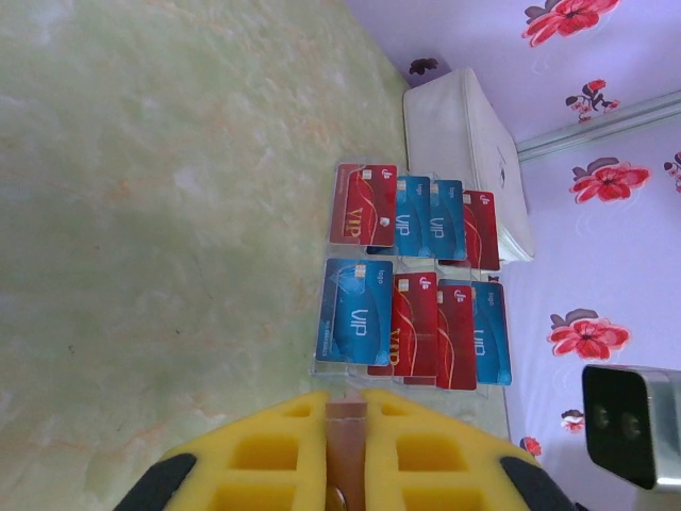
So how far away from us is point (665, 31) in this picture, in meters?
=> Its depth is about 0.579 m.
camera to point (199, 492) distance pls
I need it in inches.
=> 2.2 in.
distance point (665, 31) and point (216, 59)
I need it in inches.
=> About 25.1 in.
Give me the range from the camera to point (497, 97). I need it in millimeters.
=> Roughly 694 mm from the viewpoint.
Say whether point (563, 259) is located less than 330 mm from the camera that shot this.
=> No
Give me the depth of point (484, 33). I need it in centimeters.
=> Its depth is about 56.7 cm.
